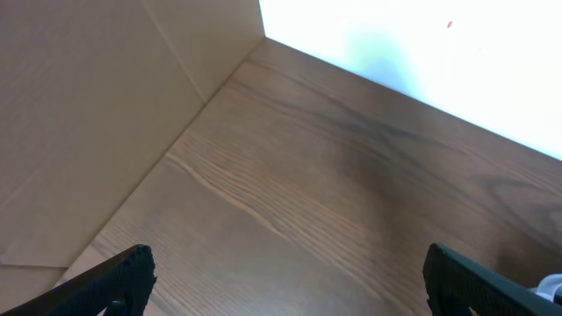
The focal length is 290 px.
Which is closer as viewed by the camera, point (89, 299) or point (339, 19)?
point (89, 299)

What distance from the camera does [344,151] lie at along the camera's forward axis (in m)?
0.519

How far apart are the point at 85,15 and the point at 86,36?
0.023 meters

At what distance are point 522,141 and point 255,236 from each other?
49.2 cm

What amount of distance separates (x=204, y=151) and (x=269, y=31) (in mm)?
309

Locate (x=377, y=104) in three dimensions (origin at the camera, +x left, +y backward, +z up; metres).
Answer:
(-0.183, -0.552, 0.104)

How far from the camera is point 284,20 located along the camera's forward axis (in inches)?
22.86

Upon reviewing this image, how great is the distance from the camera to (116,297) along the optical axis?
7.7cm

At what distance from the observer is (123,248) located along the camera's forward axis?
0.483 m

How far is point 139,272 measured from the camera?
0.287 feet

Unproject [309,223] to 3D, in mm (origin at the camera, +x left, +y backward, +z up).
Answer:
(-44, -471, -107)

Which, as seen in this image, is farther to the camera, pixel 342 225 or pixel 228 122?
pixel 228 122

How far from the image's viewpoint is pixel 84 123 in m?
0.381

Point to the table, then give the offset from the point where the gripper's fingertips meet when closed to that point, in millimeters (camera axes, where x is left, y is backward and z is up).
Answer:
[262, 219], offset (32, -386, -68)

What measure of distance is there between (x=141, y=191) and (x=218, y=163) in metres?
0.149

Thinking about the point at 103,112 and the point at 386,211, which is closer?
the point at 103,112

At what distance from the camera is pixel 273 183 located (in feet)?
1.661

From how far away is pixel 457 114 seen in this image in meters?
0.527
